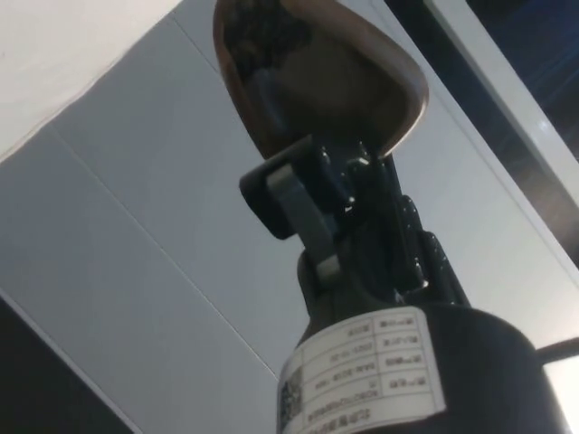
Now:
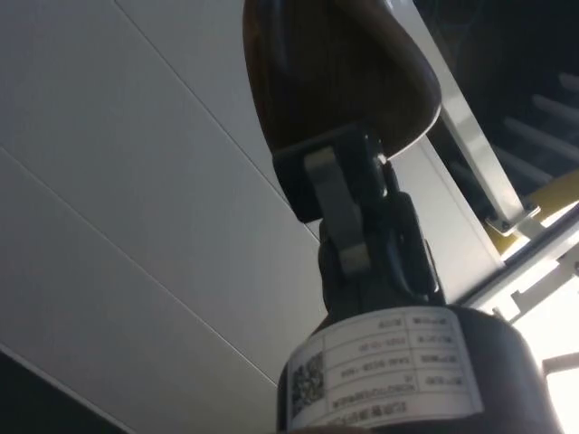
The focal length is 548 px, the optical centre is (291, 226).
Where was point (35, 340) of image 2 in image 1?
[162, 422]
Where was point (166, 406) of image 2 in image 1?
out of view
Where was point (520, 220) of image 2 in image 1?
out of view
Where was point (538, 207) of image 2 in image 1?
out of view
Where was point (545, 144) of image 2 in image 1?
out of view
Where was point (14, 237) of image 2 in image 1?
[156, 321]
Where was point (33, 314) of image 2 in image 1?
[163, 396]
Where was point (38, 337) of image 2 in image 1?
[165, 420]
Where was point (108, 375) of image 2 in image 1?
out of view
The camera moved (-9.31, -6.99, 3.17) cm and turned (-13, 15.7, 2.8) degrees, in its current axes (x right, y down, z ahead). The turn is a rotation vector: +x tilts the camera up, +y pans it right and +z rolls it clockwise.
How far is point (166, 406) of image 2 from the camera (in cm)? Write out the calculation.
In image 1: out of view, so can't triangulate
Estimated depth ≈ 167.0 cm
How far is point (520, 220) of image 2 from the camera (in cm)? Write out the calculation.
In image 1: out of view, so can't triangulate
Estimated depth ≈ 201.9 cm
